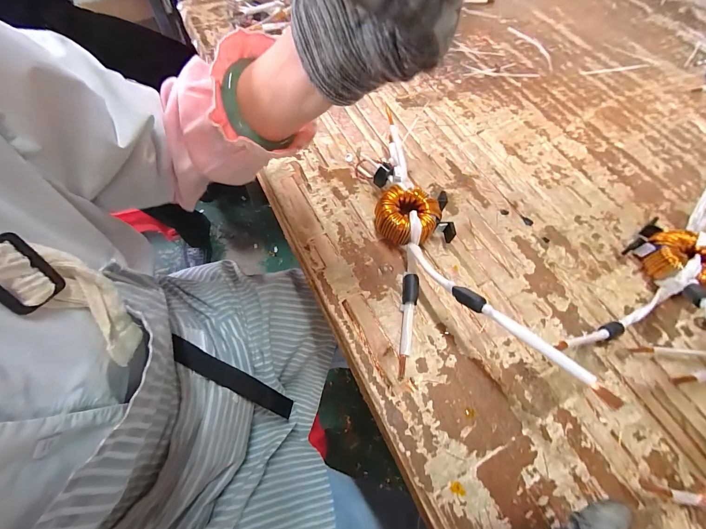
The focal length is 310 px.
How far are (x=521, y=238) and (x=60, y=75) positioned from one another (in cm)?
43.4

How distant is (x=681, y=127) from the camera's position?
1.608 feet

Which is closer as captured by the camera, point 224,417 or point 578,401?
point 578,401

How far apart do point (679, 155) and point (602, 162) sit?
0.424 feet

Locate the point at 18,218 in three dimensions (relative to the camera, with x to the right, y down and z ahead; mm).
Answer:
(-192, -27, 176)

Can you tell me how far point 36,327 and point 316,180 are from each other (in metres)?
0.30

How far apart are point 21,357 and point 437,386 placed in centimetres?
29.6

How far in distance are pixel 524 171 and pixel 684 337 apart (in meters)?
0.26

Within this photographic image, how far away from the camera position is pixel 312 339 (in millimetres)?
428

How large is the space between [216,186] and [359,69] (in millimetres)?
1226

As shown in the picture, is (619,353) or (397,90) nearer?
(619,353)

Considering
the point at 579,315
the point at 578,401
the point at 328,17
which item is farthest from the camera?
the point at 579,315

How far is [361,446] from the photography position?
0.86m

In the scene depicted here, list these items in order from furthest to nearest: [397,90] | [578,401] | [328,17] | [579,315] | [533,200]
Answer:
[397,90] → [533,200] → [579,315] → [578,401] → [328,17]

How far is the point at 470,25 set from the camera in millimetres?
595

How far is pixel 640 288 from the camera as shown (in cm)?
35.4

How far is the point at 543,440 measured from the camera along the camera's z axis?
27.7 centimetres

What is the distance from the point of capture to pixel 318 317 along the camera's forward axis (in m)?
0.42

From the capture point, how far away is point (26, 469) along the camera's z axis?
0.16m

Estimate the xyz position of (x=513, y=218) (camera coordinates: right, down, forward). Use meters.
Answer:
(0.207, -0.060, 0.394)

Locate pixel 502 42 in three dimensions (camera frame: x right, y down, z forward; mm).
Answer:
(282, -420, 578)

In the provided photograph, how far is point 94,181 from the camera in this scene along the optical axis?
8.80 inches

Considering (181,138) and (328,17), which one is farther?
(181,138)
